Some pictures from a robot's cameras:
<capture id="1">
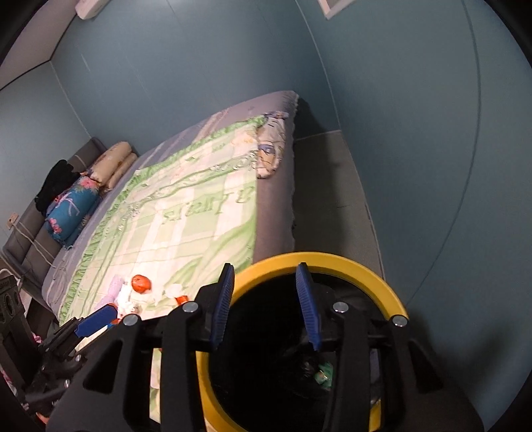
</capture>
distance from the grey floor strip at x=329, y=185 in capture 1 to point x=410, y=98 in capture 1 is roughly 94.0cm
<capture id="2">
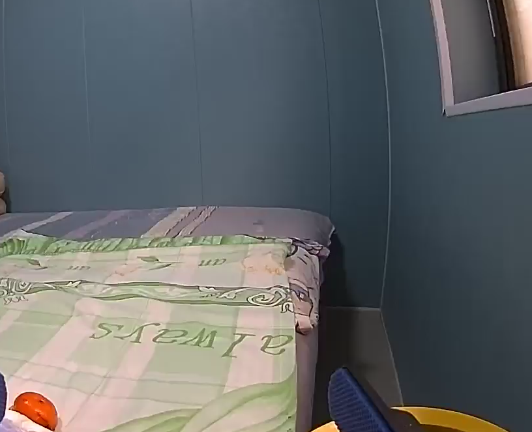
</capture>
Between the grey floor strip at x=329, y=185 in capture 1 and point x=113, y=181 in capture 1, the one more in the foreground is the grey floor strip at x=329, y=185 in capture 1.
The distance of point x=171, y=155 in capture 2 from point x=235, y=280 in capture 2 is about 114.7cm.
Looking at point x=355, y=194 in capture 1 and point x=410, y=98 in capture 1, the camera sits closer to point x=410, y=98 in capture 1.
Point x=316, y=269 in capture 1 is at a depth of 25.8cm.
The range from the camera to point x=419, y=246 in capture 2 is 120.4cm.
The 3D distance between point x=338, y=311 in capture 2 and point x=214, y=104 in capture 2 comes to 110.9cm.
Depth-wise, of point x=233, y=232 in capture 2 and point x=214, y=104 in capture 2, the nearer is point x=233, y=232 in capture 2.
